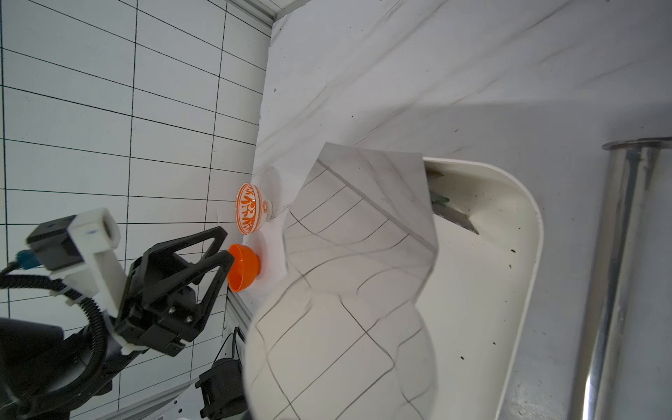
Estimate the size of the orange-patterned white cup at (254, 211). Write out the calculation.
Real size ≈ 10.0 cm
Edges: (254, 185), (254, 231)
Apparent size = 231 − 185 = 46 px
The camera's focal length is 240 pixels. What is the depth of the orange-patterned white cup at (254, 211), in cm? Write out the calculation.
Depth = focal length × real size / apparent size = 240 × 10.0 / 46 = 52.2 cm
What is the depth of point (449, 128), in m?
0.282
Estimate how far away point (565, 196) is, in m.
0.206
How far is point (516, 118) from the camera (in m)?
0.235
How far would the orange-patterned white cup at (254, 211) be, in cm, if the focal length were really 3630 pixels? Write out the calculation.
Depth = focal length × real size / apparent size = 3630 × 10.0 / 46 = 789.1 cm
